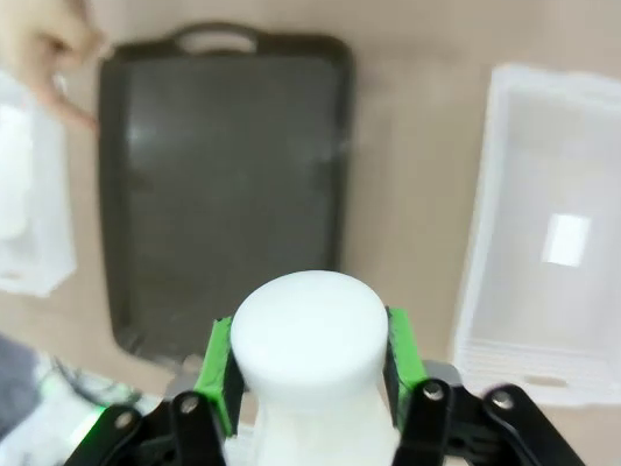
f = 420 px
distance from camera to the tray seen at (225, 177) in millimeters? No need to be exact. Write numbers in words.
four hundred thirty-three millimetres

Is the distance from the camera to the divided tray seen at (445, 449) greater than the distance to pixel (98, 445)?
no divided tray visible

